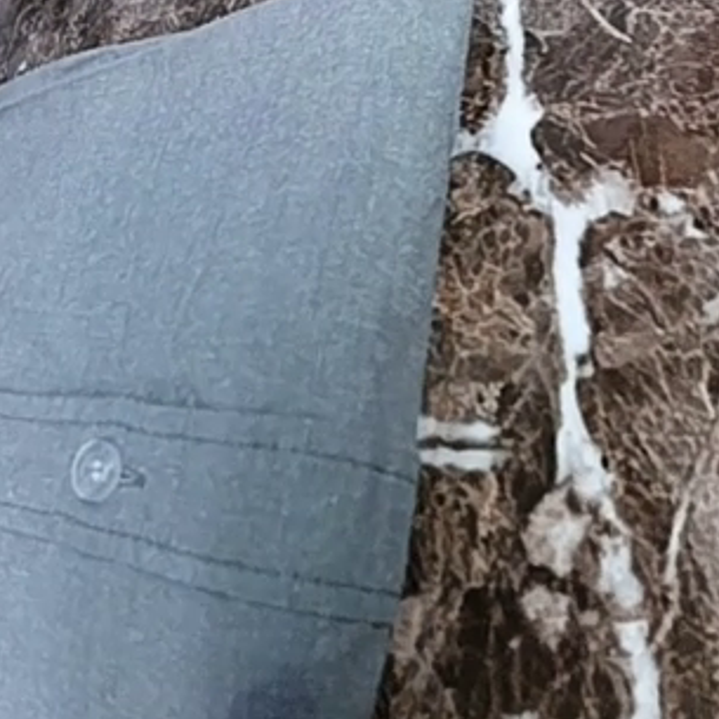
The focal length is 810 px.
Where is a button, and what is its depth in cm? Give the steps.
Location: (100, 460)
Opposite edges: (97, 439), (97, 500)
Size in pixels = 500 - 439 = 61 px
Real size ≈ 1.3 cm
Depth = focal length × real size / size in pixels = 810 × 1.3 / 61 = 17.3 cm
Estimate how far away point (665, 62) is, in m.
0.146
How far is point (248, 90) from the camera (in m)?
0.174
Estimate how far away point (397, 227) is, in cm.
14.9
